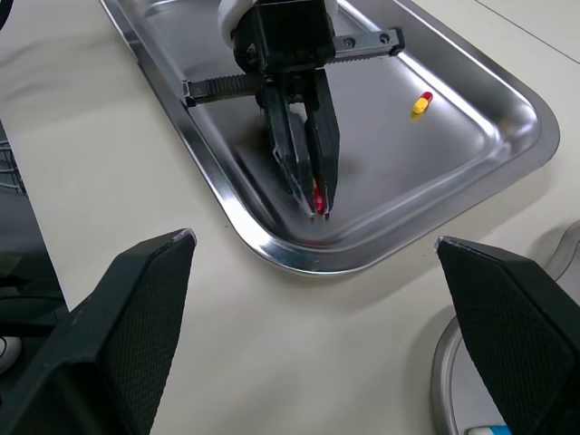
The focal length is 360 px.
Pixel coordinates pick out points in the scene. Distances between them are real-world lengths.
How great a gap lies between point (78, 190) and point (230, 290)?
10.7 centimetres

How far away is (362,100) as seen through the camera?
0.798ft

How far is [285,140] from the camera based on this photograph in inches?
7.26

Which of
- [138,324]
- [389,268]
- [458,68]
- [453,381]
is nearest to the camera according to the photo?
[138,324]

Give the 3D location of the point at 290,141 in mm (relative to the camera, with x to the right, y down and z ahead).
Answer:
(-1, -41, 185)

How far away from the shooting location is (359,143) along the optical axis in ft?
0.728

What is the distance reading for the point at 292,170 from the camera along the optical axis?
0.184 metres

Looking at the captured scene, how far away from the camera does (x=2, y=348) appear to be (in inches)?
30.07

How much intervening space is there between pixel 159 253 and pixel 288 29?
0.135 meters

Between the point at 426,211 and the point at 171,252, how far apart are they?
12.7cm

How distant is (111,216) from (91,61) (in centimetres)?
14.0

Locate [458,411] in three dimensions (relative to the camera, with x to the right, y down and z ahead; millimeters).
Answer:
(69, 80, 145)

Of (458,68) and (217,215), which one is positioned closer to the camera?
(217,215)

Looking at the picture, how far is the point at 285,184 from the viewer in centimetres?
20.3

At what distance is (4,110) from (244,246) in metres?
0.189

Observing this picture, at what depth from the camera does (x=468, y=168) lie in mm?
215

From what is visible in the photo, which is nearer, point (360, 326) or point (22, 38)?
point (360, 326)

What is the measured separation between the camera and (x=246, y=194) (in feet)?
0.642

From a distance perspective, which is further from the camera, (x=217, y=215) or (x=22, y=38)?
(x=22, y=38)

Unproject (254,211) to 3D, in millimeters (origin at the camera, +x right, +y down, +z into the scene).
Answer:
(-20, -4, 189)

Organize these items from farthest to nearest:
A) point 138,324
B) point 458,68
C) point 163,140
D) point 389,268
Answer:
point 458,68 → point 163,140 → point 389,268 → point 138,324

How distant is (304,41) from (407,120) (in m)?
0.100

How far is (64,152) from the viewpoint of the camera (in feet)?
0.690
